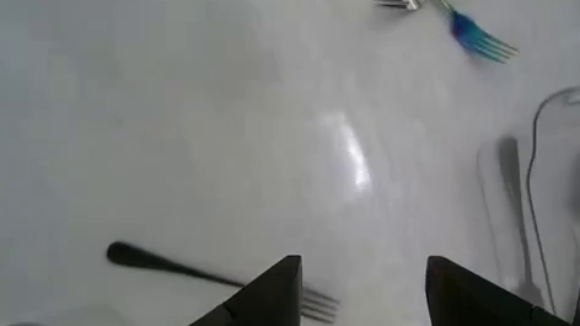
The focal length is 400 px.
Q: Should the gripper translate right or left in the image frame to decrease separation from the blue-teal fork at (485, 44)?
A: Right
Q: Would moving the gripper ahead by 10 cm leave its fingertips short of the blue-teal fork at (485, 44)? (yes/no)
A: Yes
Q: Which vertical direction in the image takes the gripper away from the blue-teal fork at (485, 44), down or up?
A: Down
